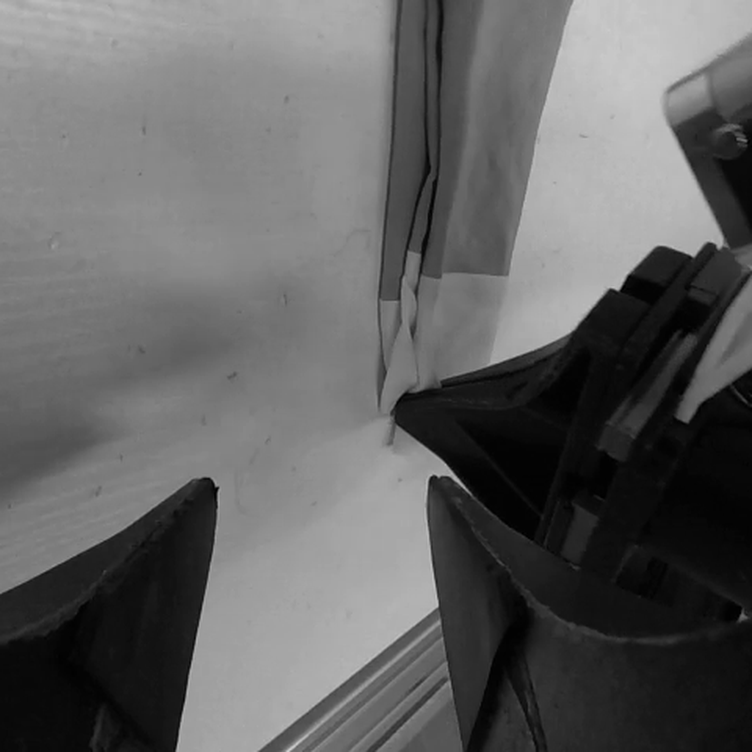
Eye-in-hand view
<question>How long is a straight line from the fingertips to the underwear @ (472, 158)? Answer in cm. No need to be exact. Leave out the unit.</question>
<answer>14</answer>
